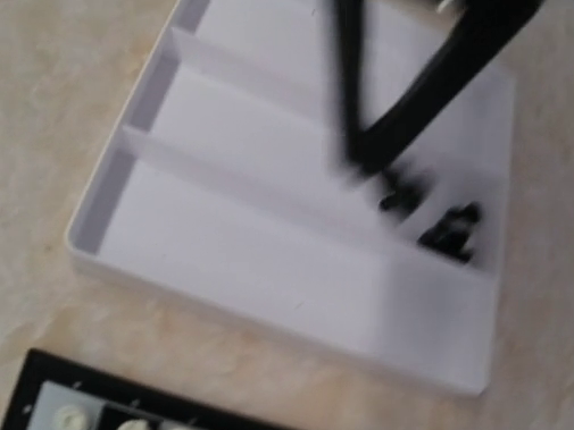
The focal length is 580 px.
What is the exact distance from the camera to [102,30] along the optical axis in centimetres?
37.7

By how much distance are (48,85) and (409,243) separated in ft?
0.869

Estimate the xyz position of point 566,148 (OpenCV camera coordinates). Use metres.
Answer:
(0.258, -0.063, 0.504)

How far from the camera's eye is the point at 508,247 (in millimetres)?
437

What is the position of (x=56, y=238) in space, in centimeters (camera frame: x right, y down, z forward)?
(-13.2, 1.3, 31.9)

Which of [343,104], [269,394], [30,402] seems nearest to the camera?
[343,104]

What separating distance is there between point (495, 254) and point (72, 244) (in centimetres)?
29.2

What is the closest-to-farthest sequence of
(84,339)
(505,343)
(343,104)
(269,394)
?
(343,104) < (84,339) < (269,394) < (505,343)

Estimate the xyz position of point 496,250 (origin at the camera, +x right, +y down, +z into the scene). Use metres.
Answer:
(0.156, 0.026, 0.418)

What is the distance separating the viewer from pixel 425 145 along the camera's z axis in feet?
1.441

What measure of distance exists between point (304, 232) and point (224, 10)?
0.582 ft

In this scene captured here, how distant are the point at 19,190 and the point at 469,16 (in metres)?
0.269

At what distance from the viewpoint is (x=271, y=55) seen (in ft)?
1.369

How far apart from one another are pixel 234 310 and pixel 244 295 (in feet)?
0.089

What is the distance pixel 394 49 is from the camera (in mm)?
463

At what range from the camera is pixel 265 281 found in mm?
354

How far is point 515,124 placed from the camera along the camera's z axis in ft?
1.603

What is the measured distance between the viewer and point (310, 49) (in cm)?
43.3

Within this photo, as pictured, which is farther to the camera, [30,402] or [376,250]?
[376,250]

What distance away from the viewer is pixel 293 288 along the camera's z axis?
35.9 cm

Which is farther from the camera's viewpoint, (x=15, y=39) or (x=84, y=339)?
(x=15, y=39)

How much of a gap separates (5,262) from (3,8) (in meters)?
0.178

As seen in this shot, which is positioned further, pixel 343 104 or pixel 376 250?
pixel 376 250
